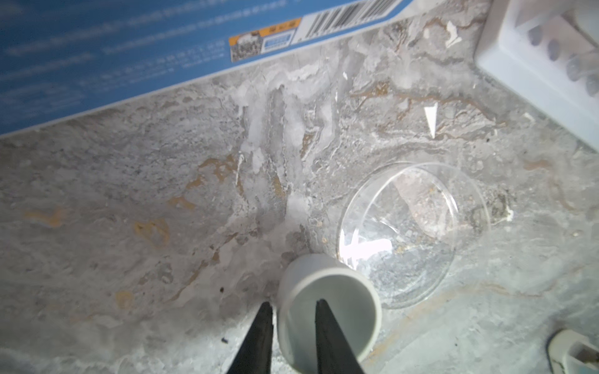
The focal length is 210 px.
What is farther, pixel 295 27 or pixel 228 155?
pixel 228 155

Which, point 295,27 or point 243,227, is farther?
point 243,227

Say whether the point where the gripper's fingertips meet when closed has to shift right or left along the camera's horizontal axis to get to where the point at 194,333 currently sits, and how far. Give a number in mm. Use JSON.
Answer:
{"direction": "left", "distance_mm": 52}

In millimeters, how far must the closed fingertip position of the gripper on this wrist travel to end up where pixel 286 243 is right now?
34

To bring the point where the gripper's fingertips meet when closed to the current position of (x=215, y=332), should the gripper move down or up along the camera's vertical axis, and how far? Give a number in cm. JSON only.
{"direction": "down", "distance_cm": 1.9}

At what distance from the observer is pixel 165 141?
10.0 cm

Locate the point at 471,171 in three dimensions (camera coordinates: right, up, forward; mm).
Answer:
(120, 14, 141)

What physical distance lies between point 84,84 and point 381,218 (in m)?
0.142

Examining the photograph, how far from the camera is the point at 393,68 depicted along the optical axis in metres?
0.122

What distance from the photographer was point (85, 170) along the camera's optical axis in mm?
95

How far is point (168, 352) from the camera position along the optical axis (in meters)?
0.109

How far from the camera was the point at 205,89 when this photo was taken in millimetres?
102

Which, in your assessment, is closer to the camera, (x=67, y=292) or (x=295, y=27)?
(x=295, y=27)

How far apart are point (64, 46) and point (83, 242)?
3.38 inches

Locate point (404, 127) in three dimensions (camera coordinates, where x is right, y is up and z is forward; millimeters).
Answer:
(67, 37, 127)

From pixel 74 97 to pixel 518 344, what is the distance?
11.94 inches

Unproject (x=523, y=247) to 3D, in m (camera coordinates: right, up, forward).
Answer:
(0.174, -0.038, 0.157)

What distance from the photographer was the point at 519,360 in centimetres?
16.7

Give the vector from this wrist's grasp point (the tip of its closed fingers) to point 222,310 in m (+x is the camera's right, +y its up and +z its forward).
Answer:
(-0.037, -0.008, 0.019)

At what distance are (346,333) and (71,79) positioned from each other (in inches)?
5.21

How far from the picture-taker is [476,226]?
0.146 metres

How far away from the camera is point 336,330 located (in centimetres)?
7.4

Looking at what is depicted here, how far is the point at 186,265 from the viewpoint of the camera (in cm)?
10.7

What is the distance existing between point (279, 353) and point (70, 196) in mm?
129

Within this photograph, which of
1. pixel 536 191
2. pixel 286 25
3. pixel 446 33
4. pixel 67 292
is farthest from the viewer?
pixel 536 191

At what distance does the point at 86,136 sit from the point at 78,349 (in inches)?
3.74

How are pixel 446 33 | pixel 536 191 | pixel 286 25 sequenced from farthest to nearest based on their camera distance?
1. pixel 536 191
2. pixel 446 33
3. pixel 286 25
